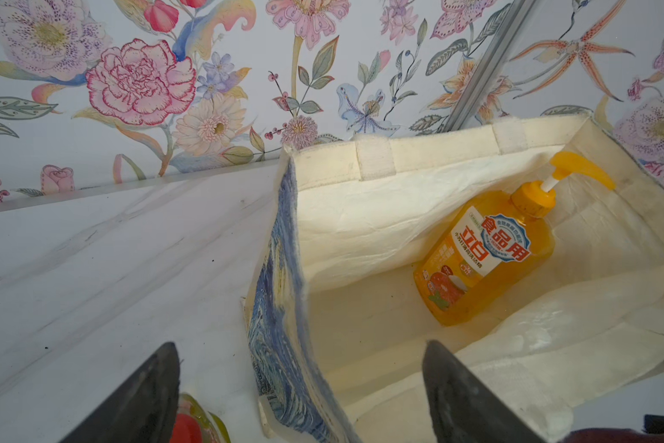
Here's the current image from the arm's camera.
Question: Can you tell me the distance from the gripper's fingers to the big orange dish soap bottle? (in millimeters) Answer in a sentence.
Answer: From the fingertips, the distance to the big orange dish soap bottle comes to 310mm.

